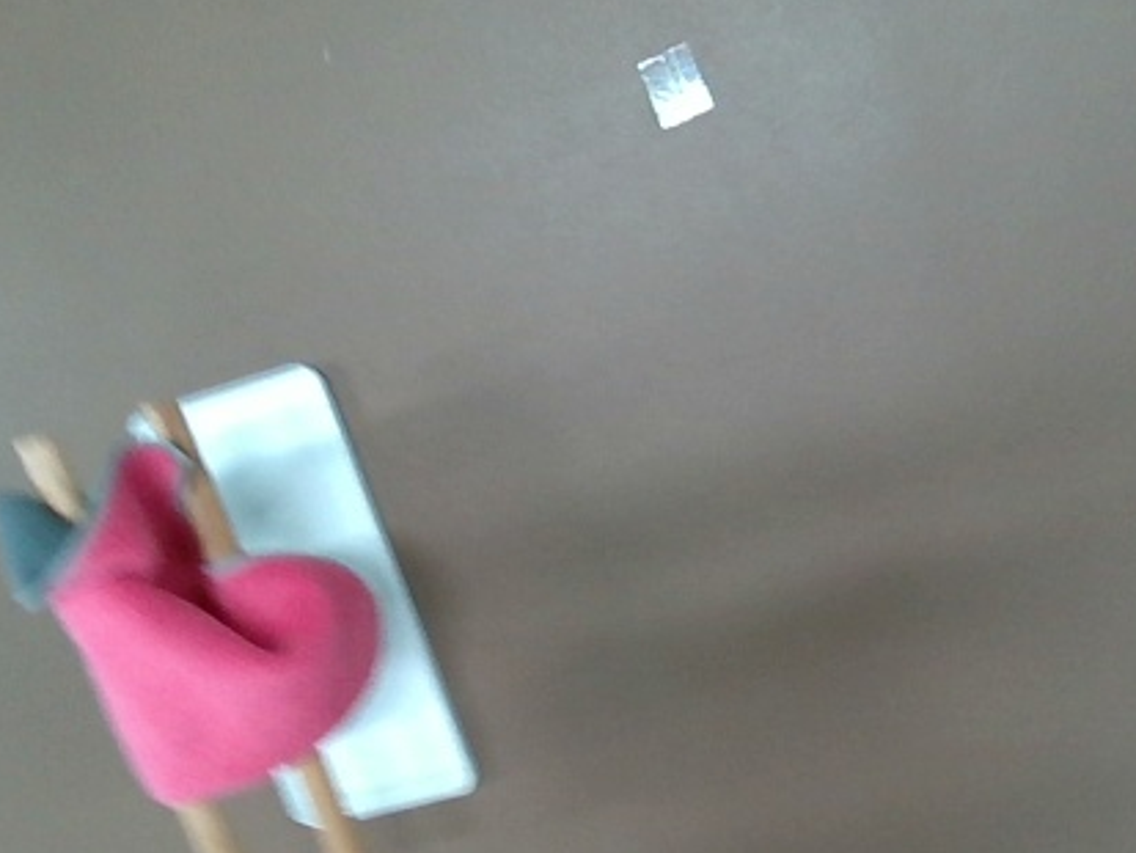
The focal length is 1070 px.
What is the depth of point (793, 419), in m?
0.511
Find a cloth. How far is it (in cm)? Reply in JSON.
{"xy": [207, 659], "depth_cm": 42.2}
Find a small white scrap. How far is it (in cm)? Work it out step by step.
Position in the image: (675, 83)
Edge pixels: (659, 52), (690, 120)
Span in the image = √((690 - 659)² + (120 - 52)²) = 75 px
True span ≈ 3.2 cm
Depth = focal length × true span / span in the image = 1070 × 3.2 / 75 = 45.7 cm
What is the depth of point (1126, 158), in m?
0.464
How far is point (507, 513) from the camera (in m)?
0.539
